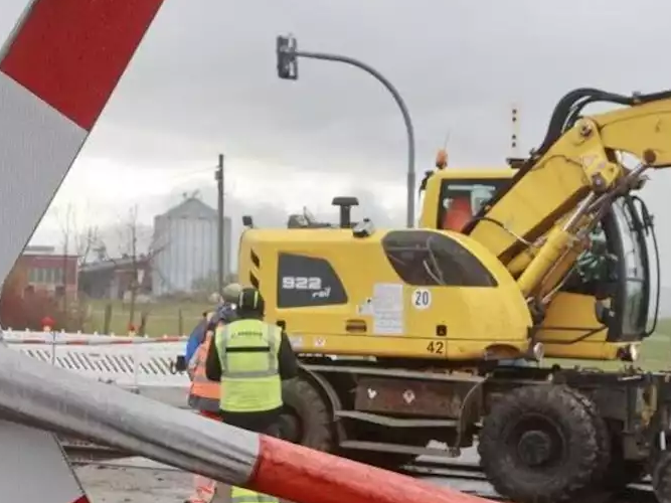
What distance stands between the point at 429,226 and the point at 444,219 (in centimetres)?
17

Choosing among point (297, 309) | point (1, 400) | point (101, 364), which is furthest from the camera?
point (101, 364)

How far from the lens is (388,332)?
1344 centimetres

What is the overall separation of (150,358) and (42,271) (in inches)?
1255

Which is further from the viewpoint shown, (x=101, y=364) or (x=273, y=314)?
(x=101, y=364)

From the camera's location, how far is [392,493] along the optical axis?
6.89 ft

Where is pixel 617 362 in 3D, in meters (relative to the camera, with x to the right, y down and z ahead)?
(2.75, 1.09, 13.64)

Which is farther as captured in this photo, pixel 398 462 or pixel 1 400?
pixel 398 462

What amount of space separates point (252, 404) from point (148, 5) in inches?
331

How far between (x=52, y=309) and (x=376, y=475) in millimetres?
38879

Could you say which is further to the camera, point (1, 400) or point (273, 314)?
point (273, 314)

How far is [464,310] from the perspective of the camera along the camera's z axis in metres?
13.0

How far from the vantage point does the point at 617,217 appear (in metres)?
13.2

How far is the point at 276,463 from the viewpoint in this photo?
2.06 metres

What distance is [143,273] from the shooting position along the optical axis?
54.0 metres

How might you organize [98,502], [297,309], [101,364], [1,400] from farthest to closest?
[101,364], [297,309], [98,502], [1,400]

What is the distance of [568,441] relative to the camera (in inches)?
476

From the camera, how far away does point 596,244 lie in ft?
43.8

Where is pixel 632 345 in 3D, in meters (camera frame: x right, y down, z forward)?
(2.90, 0.92, 13.67)

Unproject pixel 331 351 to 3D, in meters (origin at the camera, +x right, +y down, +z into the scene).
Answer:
(-0.04, 0.99, 13.70)

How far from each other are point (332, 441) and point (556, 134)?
3.64 metres

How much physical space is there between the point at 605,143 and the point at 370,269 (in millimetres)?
2495

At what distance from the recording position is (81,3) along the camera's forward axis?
6.60 ft
